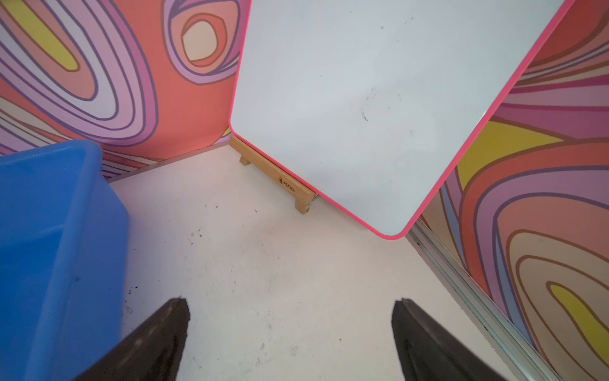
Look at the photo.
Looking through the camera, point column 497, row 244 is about 11.0 inches away.
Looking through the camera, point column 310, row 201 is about 13.1 inches away.
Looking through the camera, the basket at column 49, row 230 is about 13.8 inches away.
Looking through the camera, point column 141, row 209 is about 15.0 inches away.
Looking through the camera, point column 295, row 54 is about 12.0 inches away.
